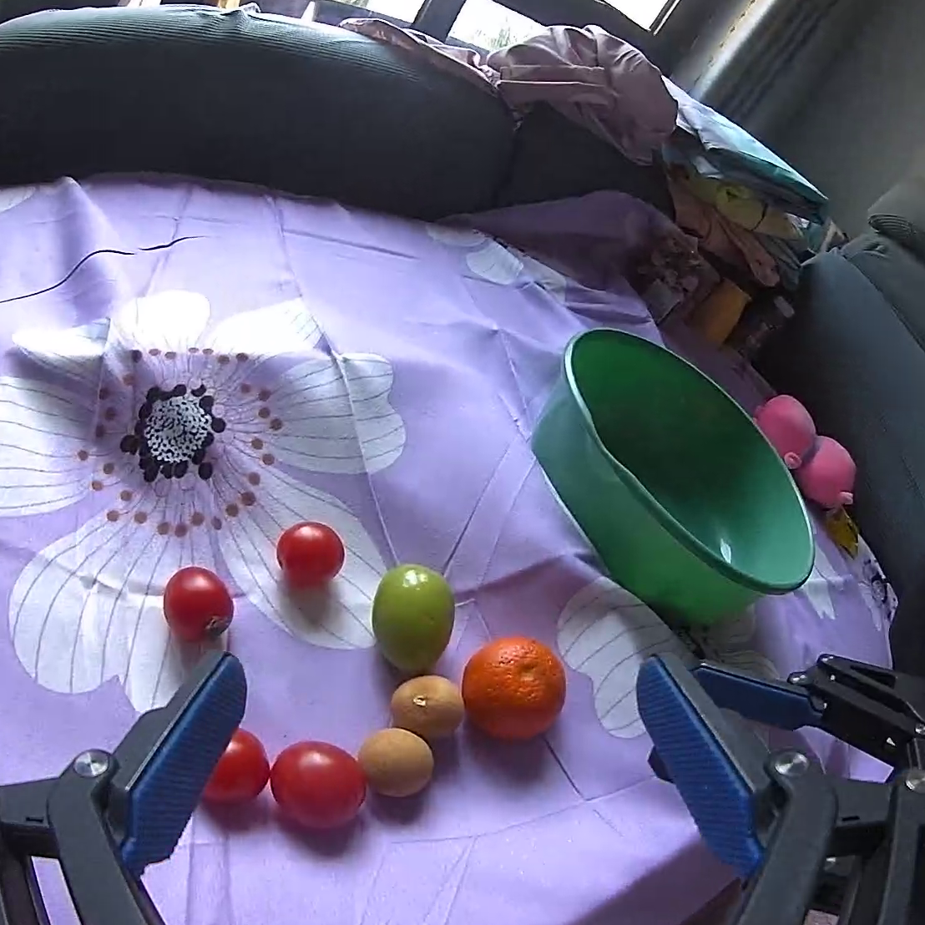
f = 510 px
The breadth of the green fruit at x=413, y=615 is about 34 millimetres.
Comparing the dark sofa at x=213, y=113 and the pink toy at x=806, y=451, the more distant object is the pink toy.
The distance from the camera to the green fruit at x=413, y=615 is 193 millimetres.
